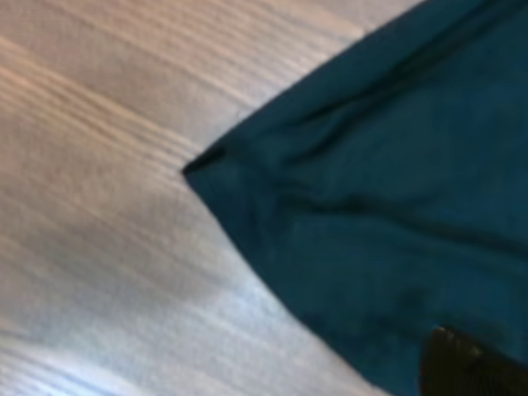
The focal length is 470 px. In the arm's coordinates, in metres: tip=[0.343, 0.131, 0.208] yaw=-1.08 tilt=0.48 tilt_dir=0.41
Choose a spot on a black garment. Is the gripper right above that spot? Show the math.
Black garment: at (429, 195)
Going straight down, the gripper lands at: (189, 233)
Offset right in the picture ≈ 0.163 m
Offset up in the picture ≈ 0.026 m
Picture right, in the arm's axes = (cos(yaw), sin(yaw)) = (cos(-1.08), sin(-1.08)) = (0.471, -0.882)
Picture up, in the arm's axes = (-sin(yaw), cos(yaw)) = (0.882, 0.471)
Move = offset right · picture right + offset up · picture up = 0.163 · (0.471, -0.882) + 0.026 · (0.882, 0.471) = (0.100, -0.132) m
New position = tip + move = (0.343, 0.131) + (0.100, -0.132) = (0.443, -0.001) m
Distance to move = √(0.100² + (-0.132)²) = 0.166 m
Lined up (within 0.02 m)? 0.166 ≥ 0.02, so no
